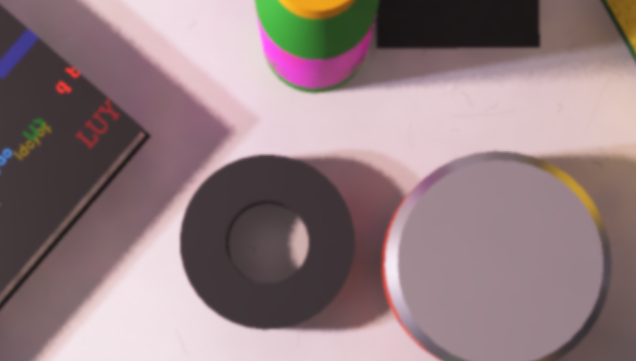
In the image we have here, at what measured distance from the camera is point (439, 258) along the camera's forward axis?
20.60 inches

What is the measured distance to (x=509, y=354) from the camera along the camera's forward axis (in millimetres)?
520

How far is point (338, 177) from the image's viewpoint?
1.839 ft

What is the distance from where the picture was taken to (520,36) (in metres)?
0.564
